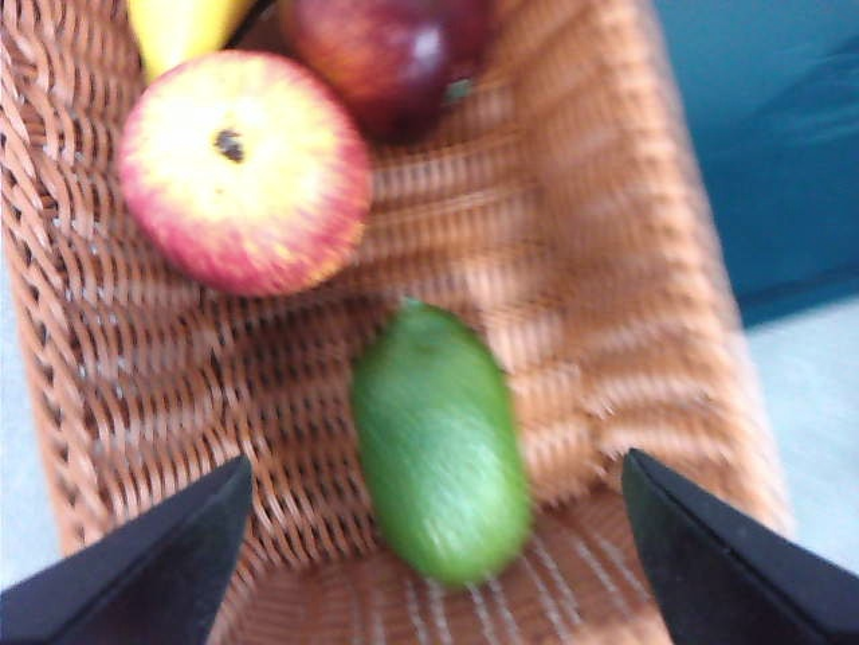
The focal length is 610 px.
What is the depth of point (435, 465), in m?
0.170
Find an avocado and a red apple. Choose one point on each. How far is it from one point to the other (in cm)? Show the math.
Avocado: at (440, 464), depth ≈ 17.0 cm
Red apple: at (243, 172), depth ≈ 15.9 cm
Difference across the image ≈ 9.4 cm
Depth difference = 17.0 - 15.9 = 1.1 cm
Distance = √(difference across the image² + depth difference²) = √(9.4² + 1.1²) = 9.5 cm
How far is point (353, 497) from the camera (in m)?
0.224
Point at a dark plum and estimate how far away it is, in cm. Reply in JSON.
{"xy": [389, 53], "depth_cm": 18.0}
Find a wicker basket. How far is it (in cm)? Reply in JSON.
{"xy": [631, 335], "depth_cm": 20.2}
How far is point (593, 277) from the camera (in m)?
0.214
